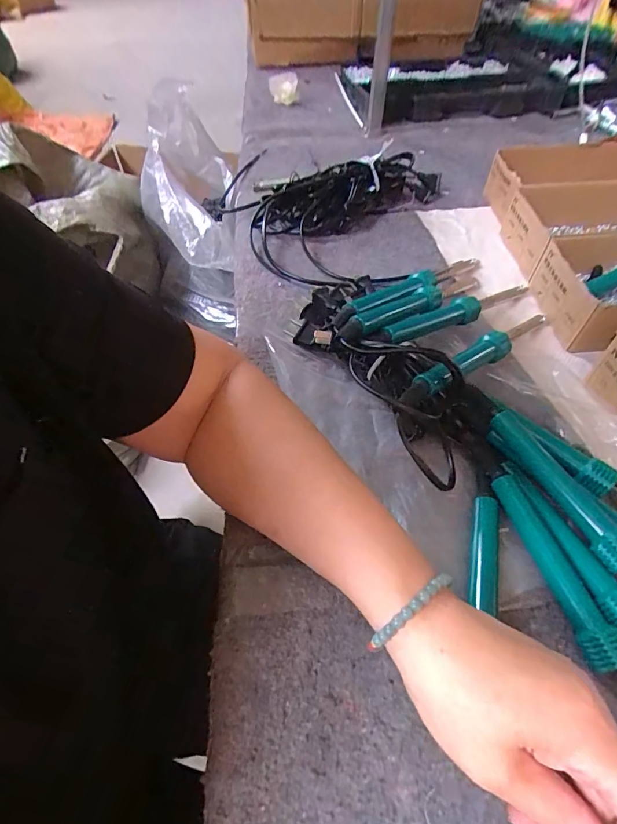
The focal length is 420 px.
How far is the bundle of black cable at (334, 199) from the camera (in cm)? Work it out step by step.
Edge pixels: (255, 228), (436, 173)
Physical span across the view ≈ 24.1 cm
Apparent span = √((436 − 255)² + (228 − 173)²) = 189 px
Distance = focal length × physical span / apparent span = 420 × 24.1 / 189 = 53.6 cm
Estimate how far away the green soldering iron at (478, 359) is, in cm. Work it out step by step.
Edge pixels: (401, 403), (543, 316)
Physical span across the view ≈ 13.3 cm
Apparent span = √((543 − 401)² + (403 − 316)²) = 167 px
Distance = focal length × physical span / apparent span = 420 × 13.3 / 167 = 33.4 cm
